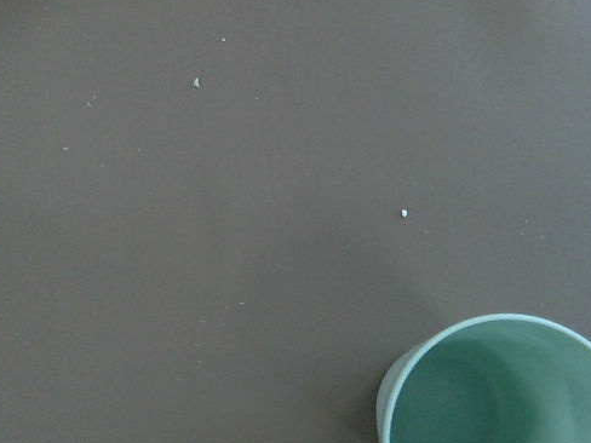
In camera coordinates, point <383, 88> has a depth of 0.268 m.
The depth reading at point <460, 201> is 0.257 m.
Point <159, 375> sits 0.239 m from the camera.
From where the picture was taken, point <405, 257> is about 0.252 m away.
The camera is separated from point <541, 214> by 0.257 m.
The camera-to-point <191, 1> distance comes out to 0.276 m.
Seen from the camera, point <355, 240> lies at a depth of 0.253 m.
